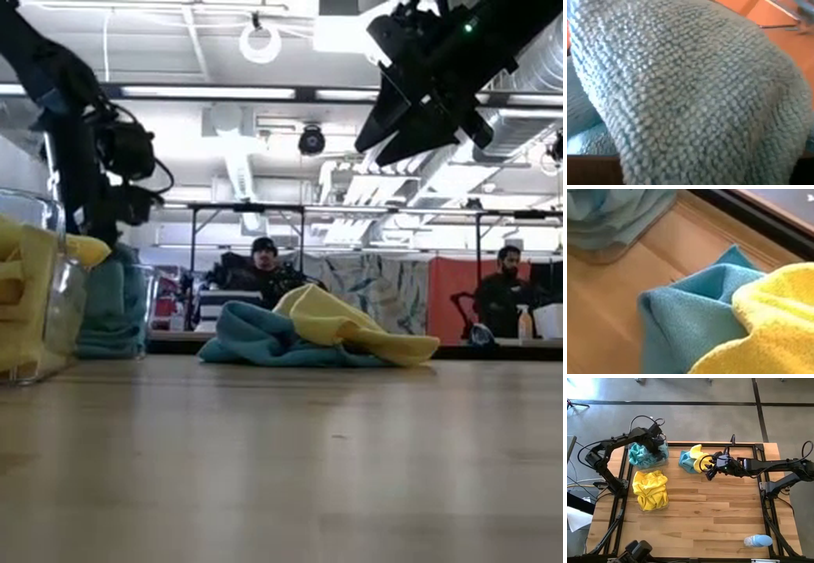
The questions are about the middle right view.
### Compute the depth of the table at pixel x=571, y=338 in camera coordinates.
The table at pixel x=571, y=338 is at a depth of 14.6 inches.

### Would you say the spot at x=680, y=373 lies more than 5 inches from where the camera is? True or false?
true

### Give me the range from the camera to the spot at x=577, y=219.
The estimated depth of the spot at x=577, y=219 from the camera is 15.1 inches.

### For the spot at x=810, y=214 and the spot at x=602, y=290, which is farther from the camera?
Of the two, the spot at x=810, y=214 and the spot at x=602, y=290, the farther is the spot at x=810, y=214.

### i need the depth for the spot at x=802, y=253
The spot at x=802, y=253 has a depth from the camera of 16.4 inches.

### Depth to the spot at x=676, y=220, please.
Seen from the camera, the spot at x=676, y=220 lies at a depth of 18.5 inches.

### Checking: how far is the spot at x=666, y=226 from my camera right now?
The image puts the spot at x=666, y=226 at a depth of 18.4 inches.

